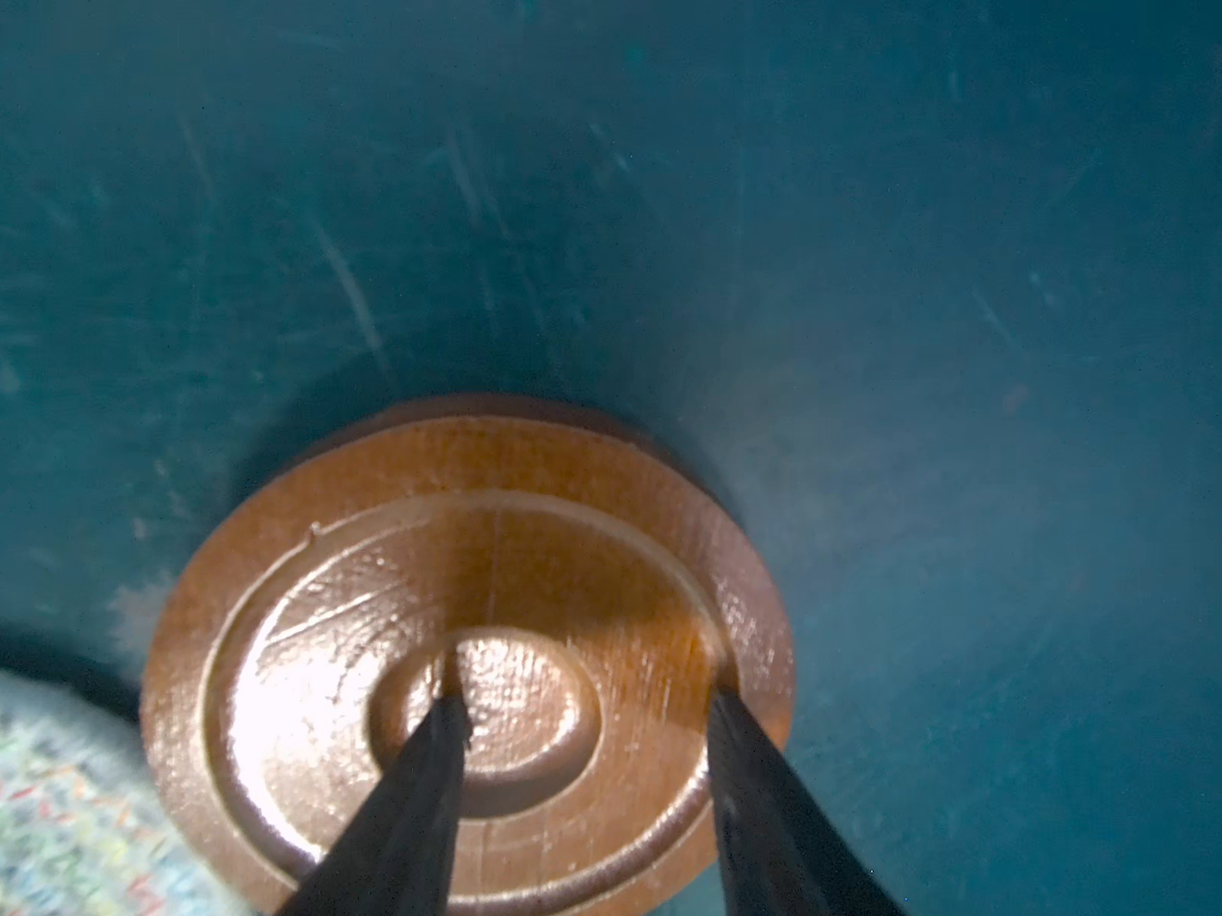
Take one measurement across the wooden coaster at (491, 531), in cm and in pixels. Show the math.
Actual span ≈ 10.5 cm
Edges: (155, 641), (792, 675)
Apparent span = sqrt((792 - 155)^2 + (675 - 641)^2) = 638 px
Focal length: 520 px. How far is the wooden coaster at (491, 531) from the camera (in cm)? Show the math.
Depth = focal length * actual span / apparent span = 520 * 10.5 / 638 = 8.6 cm
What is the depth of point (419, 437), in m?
0.074
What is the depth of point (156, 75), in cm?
6.5
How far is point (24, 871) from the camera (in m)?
0.095
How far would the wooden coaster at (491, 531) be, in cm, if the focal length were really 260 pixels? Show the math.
Depth = focal length * actual span / apparent span = 260 * 10.5 / 638 = 4.3 cm
